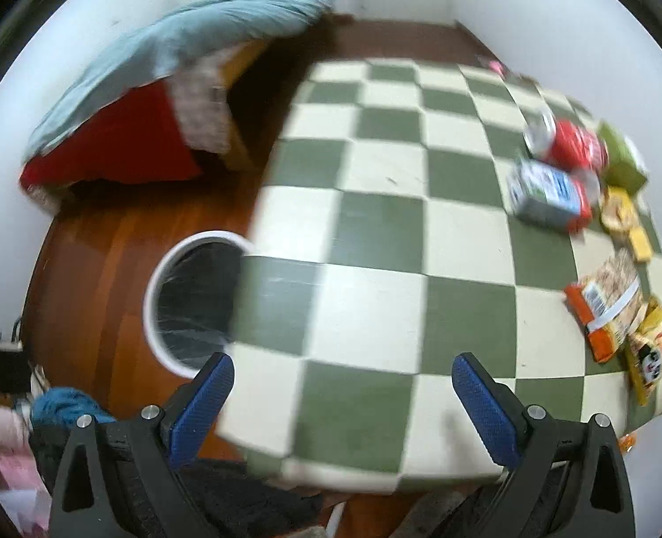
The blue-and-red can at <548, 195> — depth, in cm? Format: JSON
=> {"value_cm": 17.9}
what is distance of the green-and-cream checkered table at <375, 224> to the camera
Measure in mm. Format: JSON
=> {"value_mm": 226}
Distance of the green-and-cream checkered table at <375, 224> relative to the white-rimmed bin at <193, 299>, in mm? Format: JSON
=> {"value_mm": 451}
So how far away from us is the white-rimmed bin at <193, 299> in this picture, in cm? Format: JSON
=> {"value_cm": 51.9}
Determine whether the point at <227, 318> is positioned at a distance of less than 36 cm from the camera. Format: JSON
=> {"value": false}
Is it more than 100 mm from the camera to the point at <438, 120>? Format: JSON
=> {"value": true}
